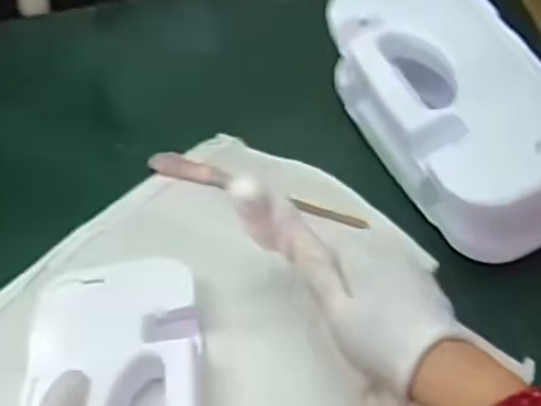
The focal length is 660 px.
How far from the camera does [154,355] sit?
1.545 feet

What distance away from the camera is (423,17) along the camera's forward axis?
53.5cm

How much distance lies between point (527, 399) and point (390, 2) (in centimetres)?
35.5

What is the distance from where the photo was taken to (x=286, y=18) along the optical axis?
687 millimetres

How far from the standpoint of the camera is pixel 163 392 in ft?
1.48

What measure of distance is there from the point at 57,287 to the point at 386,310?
272 millimetres

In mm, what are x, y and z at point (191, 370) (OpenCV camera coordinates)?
(-52, 116, 465)

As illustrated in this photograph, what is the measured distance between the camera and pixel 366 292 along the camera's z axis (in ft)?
1.30

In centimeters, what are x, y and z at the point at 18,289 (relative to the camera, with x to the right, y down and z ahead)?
(-20.3, 7.3, 57.7)

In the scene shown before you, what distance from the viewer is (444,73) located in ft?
1.62

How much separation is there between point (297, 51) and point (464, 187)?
277 mm

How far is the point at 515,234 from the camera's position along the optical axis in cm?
47.3

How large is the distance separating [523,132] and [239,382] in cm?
27.3

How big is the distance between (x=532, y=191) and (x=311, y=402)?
216 mm

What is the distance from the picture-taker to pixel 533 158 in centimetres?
43.2

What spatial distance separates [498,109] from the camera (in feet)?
1.51

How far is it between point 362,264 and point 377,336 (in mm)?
50

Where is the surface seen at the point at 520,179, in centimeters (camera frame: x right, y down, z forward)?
(16.9, -1.6, 42.9)
